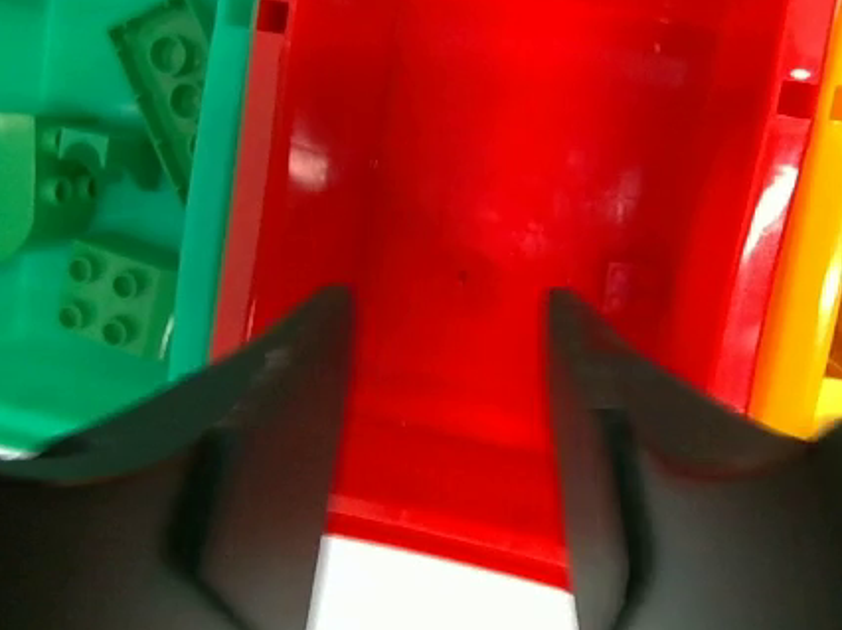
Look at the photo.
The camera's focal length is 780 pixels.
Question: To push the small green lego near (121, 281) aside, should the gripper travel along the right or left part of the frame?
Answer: Left

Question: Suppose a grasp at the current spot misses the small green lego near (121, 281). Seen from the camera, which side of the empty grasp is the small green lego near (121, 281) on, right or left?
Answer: Left

